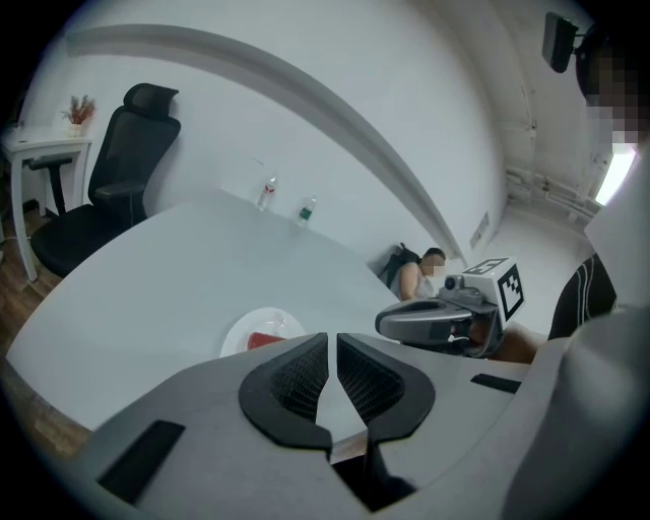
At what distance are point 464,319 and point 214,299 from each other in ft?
1.105

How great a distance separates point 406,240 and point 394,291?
22.64 inches

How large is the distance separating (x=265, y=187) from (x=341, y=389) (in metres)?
0.905

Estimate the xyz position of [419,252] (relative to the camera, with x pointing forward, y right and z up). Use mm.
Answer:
(1598, 1049, 82)

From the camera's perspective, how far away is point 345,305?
1.401 feet

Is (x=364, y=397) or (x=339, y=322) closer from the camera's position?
(x=364, y=397)

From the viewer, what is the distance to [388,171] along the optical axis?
1006mm

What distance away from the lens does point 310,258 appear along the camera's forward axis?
1.914 ft

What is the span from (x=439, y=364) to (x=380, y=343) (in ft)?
0.133

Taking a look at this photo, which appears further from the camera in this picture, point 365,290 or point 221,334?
point 365,290

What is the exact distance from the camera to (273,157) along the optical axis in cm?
75.0

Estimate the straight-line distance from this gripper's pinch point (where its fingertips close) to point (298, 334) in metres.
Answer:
0.157

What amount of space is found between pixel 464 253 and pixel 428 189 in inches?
60.02

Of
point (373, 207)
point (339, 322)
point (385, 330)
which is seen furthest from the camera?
point (373, 207)

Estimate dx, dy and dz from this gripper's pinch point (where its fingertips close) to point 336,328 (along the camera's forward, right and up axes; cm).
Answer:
(20.8, 1.1, -9.8)

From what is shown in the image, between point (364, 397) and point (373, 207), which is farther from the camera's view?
point (373, 207)

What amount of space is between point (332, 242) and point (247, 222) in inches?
24.77

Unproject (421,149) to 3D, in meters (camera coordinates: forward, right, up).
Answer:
(0.844, 0.662, 0.776)

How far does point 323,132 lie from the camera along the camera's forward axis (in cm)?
75.6

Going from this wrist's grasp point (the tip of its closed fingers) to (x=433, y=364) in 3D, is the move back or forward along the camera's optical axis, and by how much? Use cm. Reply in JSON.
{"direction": "back", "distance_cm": 5.6}

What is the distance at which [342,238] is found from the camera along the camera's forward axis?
1165mm

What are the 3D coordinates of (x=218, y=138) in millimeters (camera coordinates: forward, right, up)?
(588, -584, 649)

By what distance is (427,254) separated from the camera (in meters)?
1.210

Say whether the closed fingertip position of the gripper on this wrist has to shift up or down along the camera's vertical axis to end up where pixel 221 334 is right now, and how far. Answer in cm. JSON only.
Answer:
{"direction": "down", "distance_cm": 4.9}

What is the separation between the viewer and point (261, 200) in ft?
2.628

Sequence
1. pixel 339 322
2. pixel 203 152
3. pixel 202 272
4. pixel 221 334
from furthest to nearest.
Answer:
pixel 203 152, pixel 339 322, pixel 202 272, pixel 221 334

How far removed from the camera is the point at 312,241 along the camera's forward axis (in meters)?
0.808
